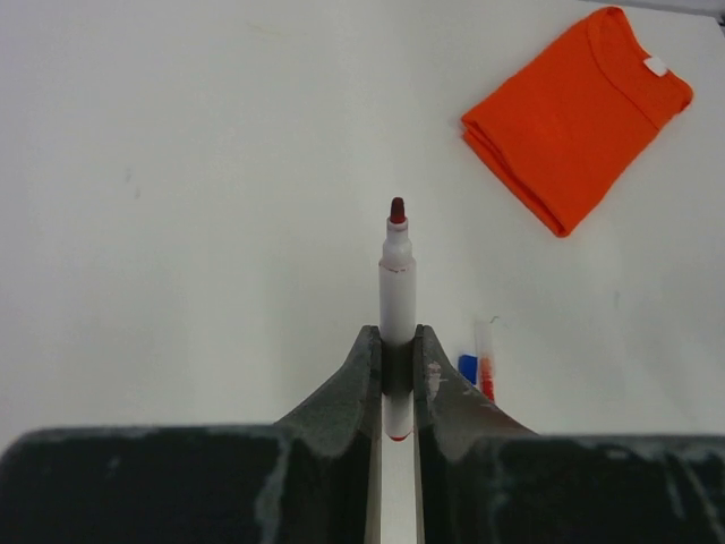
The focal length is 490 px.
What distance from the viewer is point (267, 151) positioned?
0.416 m

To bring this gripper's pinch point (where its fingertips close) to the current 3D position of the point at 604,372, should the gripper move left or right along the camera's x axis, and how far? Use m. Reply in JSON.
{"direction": "right", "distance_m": 0.201}

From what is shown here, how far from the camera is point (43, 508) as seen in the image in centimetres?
3.4

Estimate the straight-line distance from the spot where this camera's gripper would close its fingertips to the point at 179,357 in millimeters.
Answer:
240

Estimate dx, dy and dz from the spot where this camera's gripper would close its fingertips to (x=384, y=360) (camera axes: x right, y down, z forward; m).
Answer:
(-0.006, 0.001, -0.037)

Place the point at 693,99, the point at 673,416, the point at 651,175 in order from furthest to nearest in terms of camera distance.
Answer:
the point at 693,99 → the point at 651,175 → the point at 673,416

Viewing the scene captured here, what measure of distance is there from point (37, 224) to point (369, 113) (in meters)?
0.276

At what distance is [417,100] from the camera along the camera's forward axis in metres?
0.475

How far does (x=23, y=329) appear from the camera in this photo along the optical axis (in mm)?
329

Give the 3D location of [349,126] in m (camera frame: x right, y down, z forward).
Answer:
(-0.011, -0.132, 0.445)

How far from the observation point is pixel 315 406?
0.089 metres

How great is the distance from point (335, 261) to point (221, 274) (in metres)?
0.086

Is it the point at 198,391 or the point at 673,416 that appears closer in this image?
the point at 198,391

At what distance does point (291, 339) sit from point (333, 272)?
63mm

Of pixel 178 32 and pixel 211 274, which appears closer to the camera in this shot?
pixel 211 274

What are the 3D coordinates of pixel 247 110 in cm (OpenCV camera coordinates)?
(-9.7, -13.8, 42.7)

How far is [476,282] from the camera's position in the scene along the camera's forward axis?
1.363 ft

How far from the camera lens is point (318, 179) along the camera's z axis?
418mm

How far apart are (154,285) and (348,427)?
0.315 m

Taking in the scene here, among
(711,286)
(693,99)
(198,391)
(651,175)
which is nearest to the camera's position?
(198,391)

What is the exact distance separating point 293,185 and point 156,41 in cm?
17.4

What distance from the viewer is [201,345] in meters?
0.349

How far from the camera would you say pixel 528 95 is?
1.577ft

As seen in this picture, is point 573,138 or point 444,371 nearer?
point 444,371

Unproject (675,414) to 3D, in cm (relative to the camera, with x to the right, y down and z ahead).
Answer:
(28.1, 12.8, 41.3)

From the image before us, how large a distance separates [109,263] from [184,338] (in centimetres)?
7.4

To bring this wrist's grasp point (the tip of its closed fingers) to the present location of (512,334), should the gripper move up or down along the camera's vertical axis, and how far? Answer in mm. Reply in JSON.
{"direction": "down", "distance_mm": 34}
